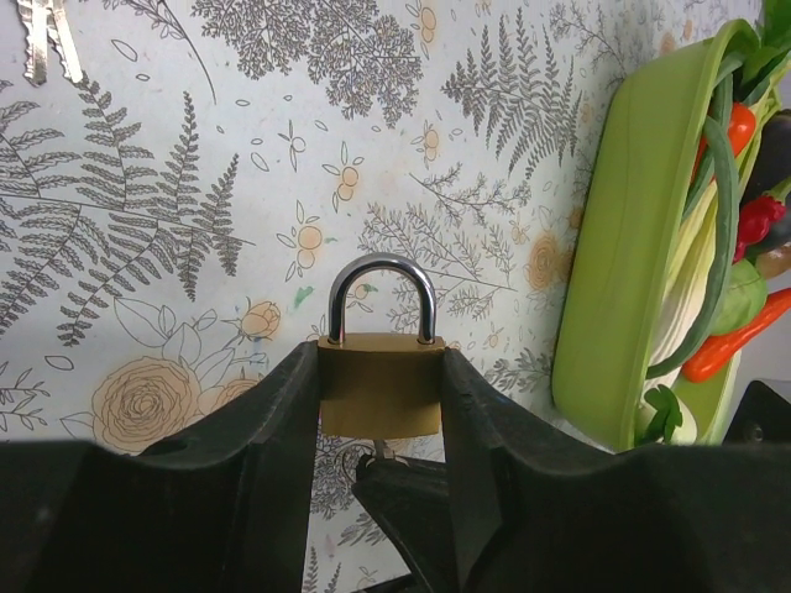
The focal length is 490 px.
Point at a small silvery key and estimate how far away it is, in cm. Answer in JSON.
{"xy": [45, 21], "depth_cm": 14.6}
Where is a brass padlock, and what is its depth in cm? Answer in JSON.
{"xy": [380, 377], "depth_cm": 13.5}
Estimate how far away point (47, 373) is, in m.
0.164
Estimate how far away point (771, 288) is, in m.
0.579
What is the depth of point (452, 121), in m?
0.275
